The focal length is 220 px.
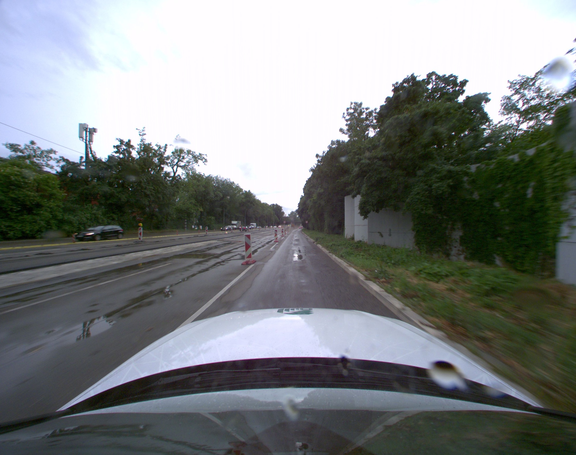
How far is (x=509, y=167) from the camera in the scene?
7951 millimetres

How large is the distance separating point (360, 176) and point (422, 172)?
129 inches

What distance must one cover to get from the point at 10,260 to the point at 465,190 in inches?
736

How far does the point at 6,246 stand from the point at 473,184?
27481mm

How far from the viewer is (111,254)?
1088 centimetres

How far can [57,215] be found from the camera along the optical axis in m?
21.0

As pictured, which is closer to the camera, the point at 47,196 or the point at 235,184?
the point at 47,196

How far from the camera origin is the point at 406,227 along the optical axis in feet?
44.1

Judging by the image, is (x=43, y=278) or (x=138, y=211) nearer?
(x=43, y=278)

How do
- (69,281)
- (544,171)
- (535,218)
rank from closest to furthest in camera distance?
1. (544,171)
2. (69,281)
3. (535,218)

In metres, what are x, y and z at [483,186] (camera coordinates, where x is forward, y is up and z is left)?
(8.84, 1.59, -7.87)

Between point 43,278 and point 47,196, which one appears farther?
point 47,196

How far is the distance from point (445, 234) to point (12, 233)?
30783mm

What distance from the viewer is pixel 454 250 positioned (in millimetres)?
9661

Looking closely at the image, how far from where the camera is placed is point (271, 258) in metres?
10.6

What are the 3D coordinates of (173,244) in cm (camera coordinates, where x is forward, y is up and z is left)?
(1731, -140, 956)

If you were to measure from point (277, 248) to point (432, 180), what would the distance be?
9815 mm

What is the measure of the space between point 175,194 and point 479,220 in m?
38.9

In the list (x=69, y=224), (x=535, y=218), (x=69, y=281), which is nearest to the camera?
(x=69, y=281)

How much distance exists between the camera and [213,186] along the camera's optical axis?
6663cm

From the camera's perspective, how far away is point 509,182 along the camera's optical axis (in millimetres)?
8021

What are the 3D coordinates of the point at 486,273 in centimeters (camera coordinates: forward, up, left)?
(509, -111, -459)

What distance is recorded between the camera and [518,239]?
24.9 feet
